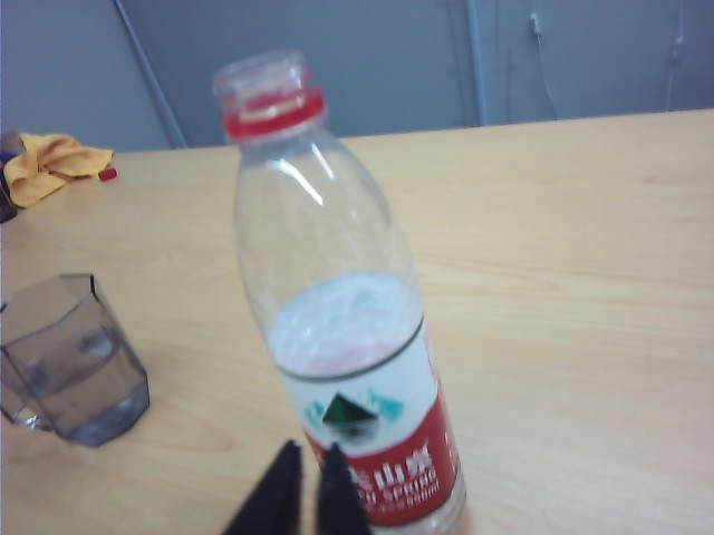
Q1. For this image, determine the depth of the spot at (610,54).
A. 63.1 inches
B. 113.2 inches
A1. A. 63.1 inches

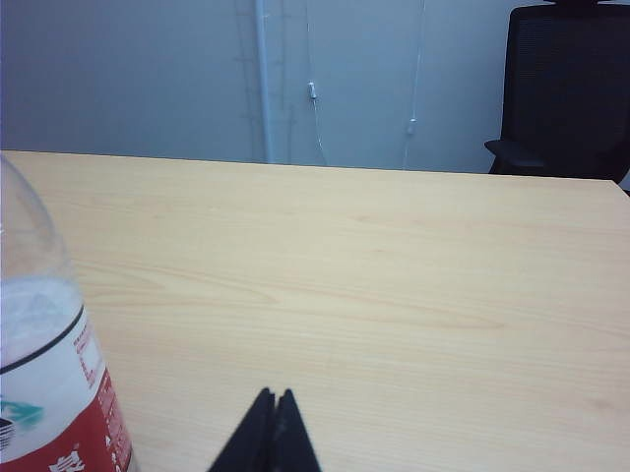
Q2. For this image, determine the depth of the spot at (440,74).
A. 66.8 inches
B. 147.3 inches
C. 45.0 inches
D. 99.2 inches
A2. A. 66.8 inches

